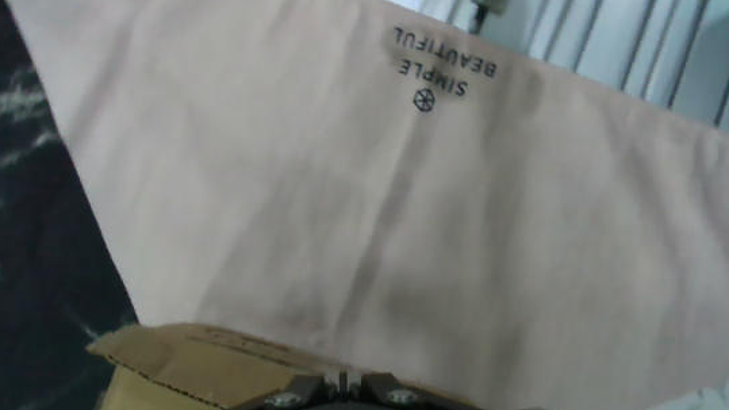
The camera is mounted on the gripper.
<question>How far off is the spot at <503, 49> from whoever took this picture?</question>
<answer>0.468 meters.</answer>
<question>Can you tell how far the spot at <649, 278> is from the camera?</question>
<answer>0.455 meters.</answer>
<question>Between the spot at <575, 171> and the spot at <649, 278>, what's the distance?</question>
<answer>0.095 meters.</answer>
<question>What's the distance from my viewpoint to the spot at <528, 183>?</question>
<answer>0.457 meters.</answer>
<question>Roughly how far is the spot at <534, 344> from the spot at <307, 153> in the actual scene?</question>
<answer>0.215 meters.</answer>
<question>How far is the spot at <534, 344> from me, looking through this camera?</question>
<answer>0.443 meters.</answer>
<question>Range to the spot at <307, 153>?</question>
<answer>0.448 meters.</answer>
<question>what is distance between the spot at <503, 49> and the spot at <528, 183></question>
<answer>0.104 meters.</answer>
